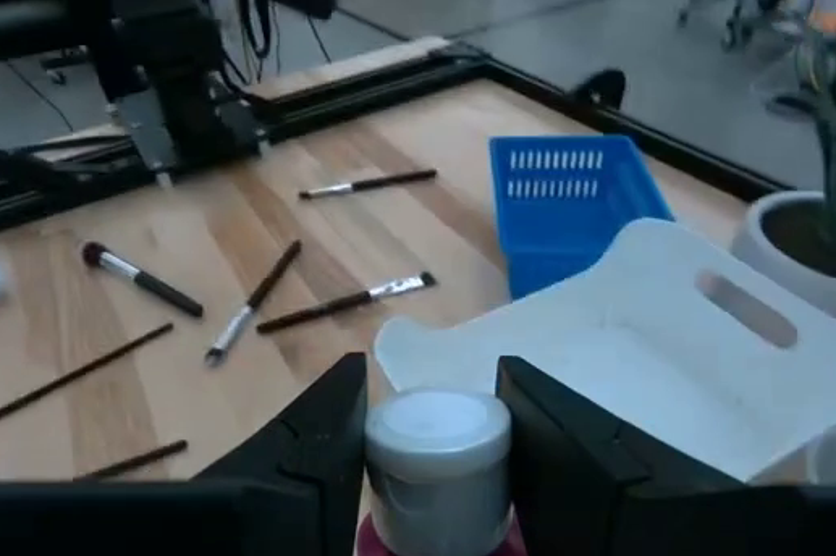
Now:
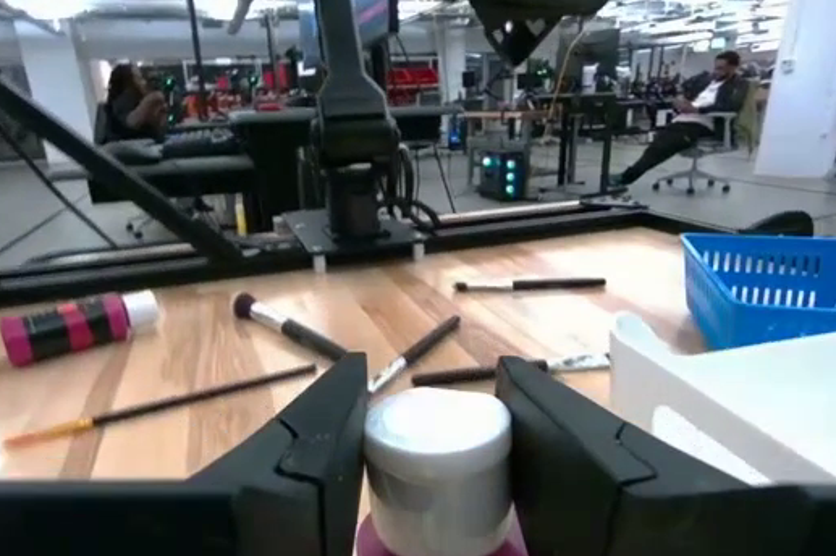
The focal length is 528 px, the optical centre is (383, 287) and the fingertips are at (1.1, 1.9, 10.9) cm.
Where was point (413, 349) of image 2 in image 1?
[259, 289]
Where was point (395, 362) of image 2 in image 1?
[242, 310]
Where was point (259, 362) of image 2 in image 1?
[120, 323]
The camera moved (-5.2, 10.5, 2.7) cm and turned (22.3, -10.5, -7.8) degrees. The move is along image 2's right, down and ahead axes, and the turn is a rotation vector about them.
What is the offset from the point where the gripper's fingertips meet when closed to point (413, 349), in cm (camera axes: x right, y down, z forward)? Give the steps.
In image 1: (259, 289)
Lens distortion: small
With the camera's turn undone = (259, 289) rotated by (-22.3, 10.5, 7.8) degrees = (340, 491)
Parallax in y = 491 − 349 = 142 px
Pixels from centre = 491 − 287 = 204 px
Depth = (focal length × move down − pixels from centre × move ahead) / parallax = (528 × 10.5 − 204 × 2.7) / 142 = (5544 − 550.8) / 142 = 4993.2 / 142 = 35.2 cm
Right of the camera = (x − centre x) × depth / focal length = (413 − 383) × 35.2 / 528 = 2.0 cm
Down from the camera = (y − centre y) × depth / focal length = (349 − 287) × 35.2 / 528 = 4.1 cm
Offset = (right, down, depth) − fingertips = (2.0, 4.1, 35.2) − (1.1, 1.9, 10.9) = (0.9, 2.2, 24.3) cm
Between the fingers? no
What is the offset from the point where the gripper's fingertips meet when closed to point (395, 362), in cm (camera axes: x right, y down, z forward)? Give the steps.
In image 1: (242, 310)
Lens distortion: small
With the camera's turn undone = (242, 310) rotated by (-22.3, 10.5, 7.8) degrees = (318, 511)
Parallax in y = 511 − 362 = 149 px
Pixels from centre = 511 − 287 = 224 px
Depth = (focal length × move down − pixels from centre × move ahead) / parallax = (528 × 10.5 − 224 × 2.7) / 149 = (5544 − 604.8) / 149 = 4939.2 / 149 = 33.1 cm
Right of the camera = (x − centre x) × depth / focal length = (395 − 383) × 33.1 / 528 = 0.8 cm
Down from the camera = (y − centre y) × depth / focal length = (362 − 287) × 33.1 / 528 = 4.7 cm
Offset = (right, down, depth) − fingertips = (0.8, 4.7, 33.1) − (1.1, 1.9, 10.9) = (-0.3, 2.8, 22.2) cm
Between the fingers? no
